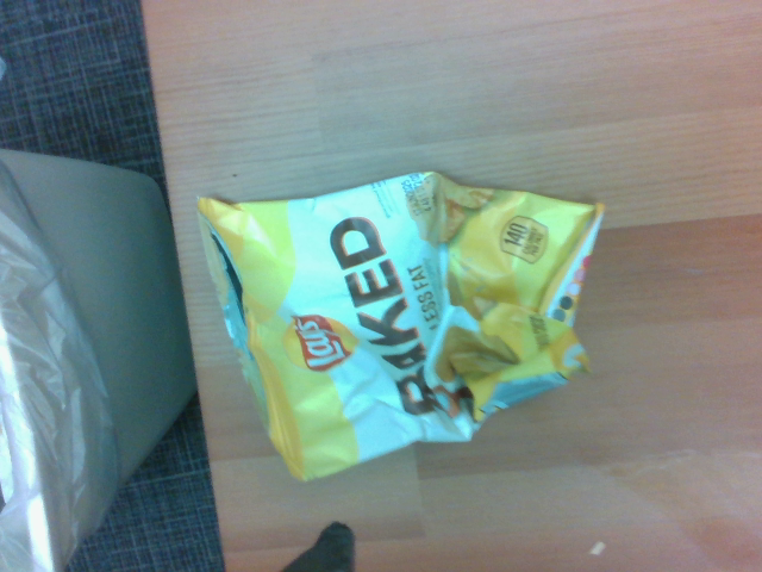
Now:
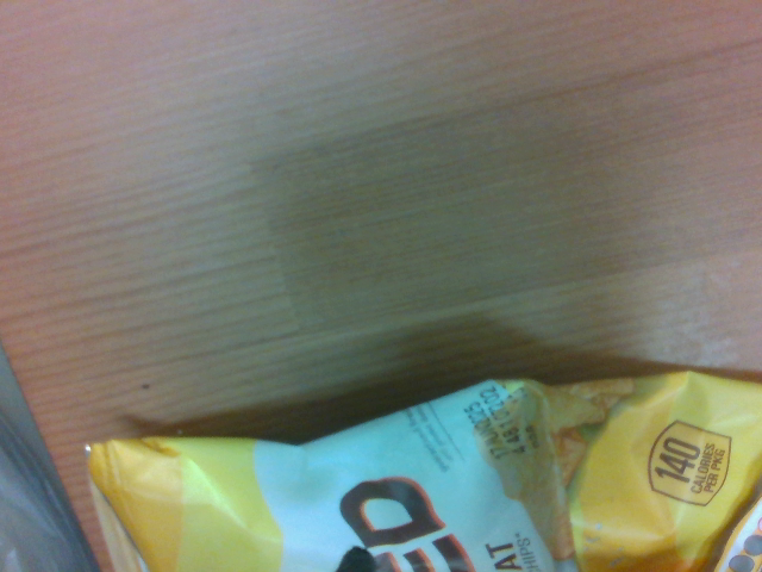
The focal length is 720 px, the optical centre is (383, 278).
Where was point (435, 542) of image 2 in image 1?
[379, 264]
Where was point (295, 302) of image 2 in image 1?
[323, 134]
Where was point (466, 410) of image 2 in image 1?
[402, 183]
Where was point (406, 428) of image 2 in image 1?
[369, 190]
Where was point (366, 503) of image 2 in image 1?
[344, 234]
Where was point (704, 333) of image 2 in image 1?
[539, 176]
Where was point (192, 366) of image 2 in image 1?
[262, 166]
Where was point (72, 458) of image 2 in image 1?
[185, 215]
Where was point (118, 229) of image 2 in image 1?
[239, 82]
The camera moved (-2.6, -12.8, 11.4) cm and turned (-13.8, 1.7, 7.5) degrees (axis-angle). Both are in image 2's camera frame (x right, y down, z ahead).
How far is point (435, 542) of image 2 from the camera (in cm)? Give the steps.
Match in image 1: (379, 264)
Lens distortion: small
With the camera's turn undone = (379, 264) rotated by (13.8, -1.7, -7.5) degrees = (344, 89)
Shift in y = 89 - 542 = -453 px
Pixels from centre = 89 - 278 = -189 px
Depth = (focal length * move down - pixels from centre * move ahead) / shift = (720 * (-12.8) - (-189) * 11.4) / (-453) = (-9216 - (-2154.6)) / (-453) = -7061.4 / (-453) = 15.6 cm
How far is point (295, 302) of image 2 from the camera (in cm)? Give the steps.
Match in image 1: (323, 134)
Lens distortion: small
With the camera's turn undone = (323, 134) rotated by (13.8, -1.7, -7.5) degrees = (264, -48)
Shift in y = -48 - 302 = -350 px
Pixels from centre = -48 - 278 = -326 px
Depth = (focal length * move down - pixels from centre * move ahead) / shift = (720 * (-12.8) - (-326) * 11.4) / (-350) = (-9216 - (-3716.4)) / (-350) = -5499.6 / (-350) = 15.7 cm
